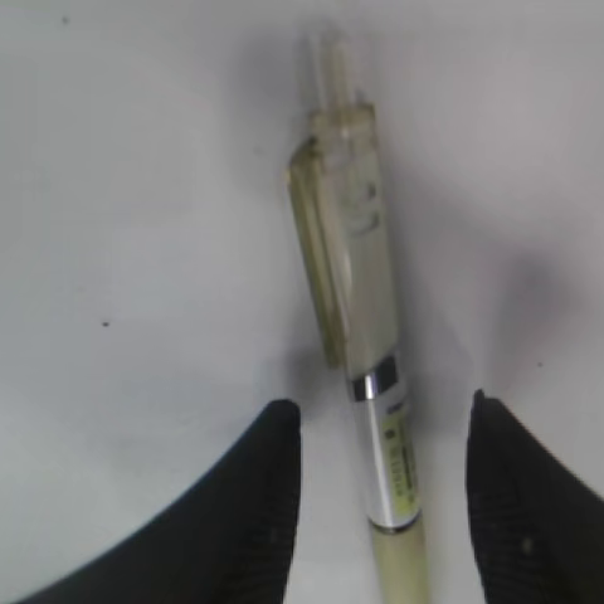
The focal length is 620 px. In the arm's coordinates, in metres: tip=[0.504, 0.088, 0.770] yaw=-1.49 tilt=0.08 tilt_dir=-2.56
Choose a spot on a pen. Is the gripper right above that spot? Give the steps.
Pen: at (370, 379)
Spot straight below the gripper: (384, 444)
Offset right in the image ~ -0.004 m
Offset up in the image ~ 0.015 m
Image right, in the arm's axes = (cos(yaw), sin(yaw)) = (cos(-1.49), sin(-1.49)) = (0.081, -0.997)
Image up, in the arm's axes = (-sin(yaw), cos(yaw)) = (0.997, 0.081)
Move = offset right * image right + offset up * image up = -0.004 * (0.081, -0.997) + 0.015 * (0.997, 0.081) = (0.015, 0.005) m
Goal = tip + move = (0.504, 0.088) + (0.015, 0.005) = (0.519, 0.093) m
Distance to move = sqrt(0.015**2 + 0.005**2) = 0.016 m
Lined up (within 0.02 m)? 0.016 < 0.02, so yes
